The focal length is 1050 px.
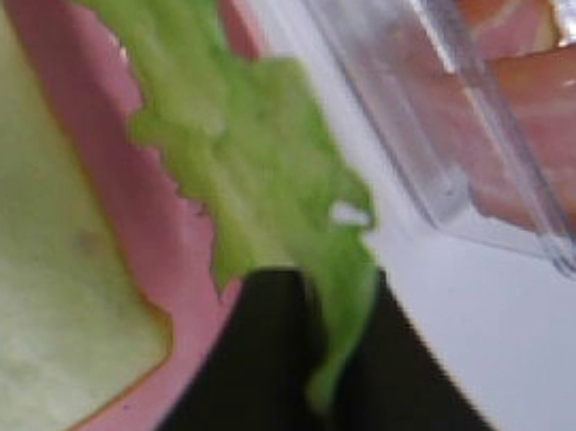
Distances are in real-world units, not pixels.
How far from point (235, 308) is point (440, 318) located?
178 mm

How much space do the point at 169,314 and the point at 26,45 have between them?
58 mm

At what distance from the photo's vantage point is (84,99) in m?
0.202

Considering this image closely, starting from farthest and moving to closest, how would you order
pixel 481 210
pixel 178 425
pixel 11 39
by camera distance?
1. pixel 481 210
2. pixel 11 39
3. pixel 178 425

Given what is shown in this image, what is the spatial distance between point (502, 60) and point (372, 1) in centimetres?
3.3

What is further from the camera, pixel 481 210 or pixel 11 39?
pixel 481 210

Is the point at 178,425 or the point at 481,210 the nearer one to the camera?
the point at 178,425

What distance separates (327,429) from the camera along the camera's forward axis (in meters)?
0.108

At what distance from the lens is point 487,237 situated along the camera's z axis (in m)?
0.258

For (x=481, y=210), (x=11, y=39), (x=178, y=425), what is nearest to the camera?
(x=178, y=425)

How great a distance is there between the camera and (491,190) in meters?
0.239

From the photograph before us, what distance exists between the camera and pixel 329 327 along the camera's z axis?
4.14 inches

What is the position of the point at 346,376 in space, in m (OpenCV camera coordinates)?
(0.005, 0.014, 0.096)

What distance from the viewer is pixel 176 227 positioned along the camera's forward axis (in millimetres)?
217

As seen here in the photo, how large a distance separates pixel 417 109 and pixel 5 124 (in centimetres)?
10.4

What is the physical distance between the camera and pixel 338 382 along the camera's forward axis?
99mm

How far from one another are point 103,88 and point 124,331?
47mm

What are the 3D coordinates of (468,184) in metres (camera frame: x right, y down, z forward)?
(0.042, -0.007, 0.247)

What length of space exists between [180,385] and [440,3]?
0.094 meters

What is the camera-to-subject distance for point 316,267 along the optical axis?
0.118m

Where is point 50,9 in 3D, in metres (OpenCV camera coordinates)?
(-0.045, -0.039, 0.196)

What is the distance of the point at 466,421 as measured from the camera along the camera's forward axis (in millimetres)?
88
